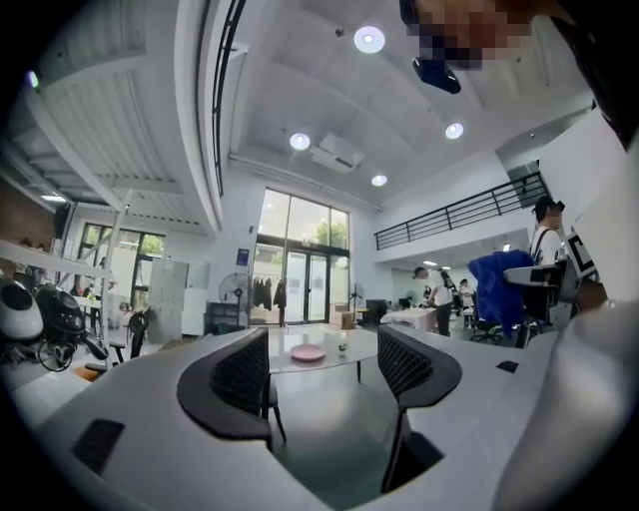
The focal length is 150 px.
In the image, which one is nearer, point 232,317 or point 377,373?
point 377,373

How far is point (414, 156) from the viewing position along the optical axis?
4.437 meters

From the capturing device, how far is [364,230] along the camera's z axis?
628.0cm

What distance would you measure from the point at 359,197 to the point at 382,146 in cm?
228.8

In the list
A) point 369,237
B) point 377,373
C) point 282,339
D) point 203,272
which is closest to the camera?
point 282,339

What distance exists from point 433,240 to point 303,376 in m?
5.007

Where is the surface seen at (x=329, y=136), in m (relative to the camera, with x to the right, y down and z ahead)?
(0.137, -3.267, 3.534)

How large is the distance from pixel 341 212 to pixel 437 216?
3.589 meters

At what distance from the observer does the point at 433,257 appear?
5.084 m

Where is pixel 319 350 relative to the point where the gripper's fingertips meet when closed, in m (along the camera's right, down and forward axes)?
(-0.049, 0.608, 0.838)

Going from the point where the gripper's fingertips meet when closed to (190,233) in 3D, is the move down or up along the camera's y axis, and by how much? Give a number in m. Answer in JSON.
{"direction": "up", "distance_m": 0.614}

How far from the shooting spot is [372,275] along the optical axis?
19.784 feet

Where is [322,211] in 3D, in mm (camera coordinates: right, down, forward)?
(-74, -1694, 5667)

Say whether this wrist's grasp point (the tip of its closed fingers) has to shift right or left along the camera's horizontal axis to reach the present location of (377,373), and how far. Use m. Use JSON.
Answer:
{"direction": "right", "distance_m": 0.710}

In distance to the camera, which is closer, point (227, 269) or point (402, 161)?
point (227, 269)

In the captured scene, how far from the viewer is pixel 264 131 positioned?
11.967 ft

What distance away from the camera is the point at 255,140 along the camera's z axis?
3.911 meters

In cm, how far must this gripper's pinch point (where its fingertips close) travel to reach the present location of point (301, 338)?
135.9

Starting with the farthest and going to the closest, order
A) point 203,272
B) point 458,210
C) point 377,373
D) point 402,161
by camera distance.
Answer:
point 402,161
point 458,210
point 203,272
point 377,373

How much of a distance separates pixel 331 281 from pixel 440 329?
3641 millimetres

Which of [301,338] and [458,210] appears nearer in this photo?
[301,338]

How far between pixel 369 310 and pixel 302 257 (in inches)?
113.93

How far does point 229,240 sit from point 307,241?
7.887 ft

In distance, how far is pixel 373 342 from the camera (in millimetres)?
1136

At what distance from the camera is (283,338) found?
1.212 m

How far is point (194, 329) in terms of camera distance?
240.7cm

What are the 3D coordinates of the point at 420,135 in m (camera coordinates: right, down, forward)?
(3.062, -3.850, 3.614)
